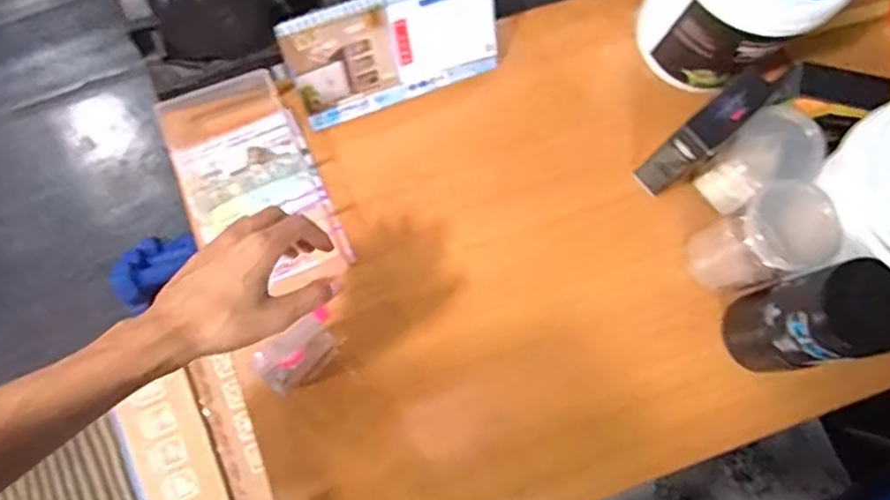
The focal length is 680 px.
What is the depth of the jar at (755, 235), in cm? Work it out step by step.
Endpoints: (686, 259), (838, 217)
Real size ~ 17.9 cm
Size in the image = sqrt((838 - 686)**2 + (259 - 217)**2) = 158 px
Depth = focal length * real size / size in the image = 680 * 17.9 / 158 = 77.0 cm
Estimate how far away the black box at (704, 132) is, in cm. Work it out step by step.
Endpoints: (644, 188), (765, 76)
Real size ~ 19.1 cm
Size in the image = sqrt((765 - 644)**2 + (188 - 76)**2) = 165 px
Depth = focal length * real size / size in the image = 680 * 19.1 / 165 = 78.7 cm
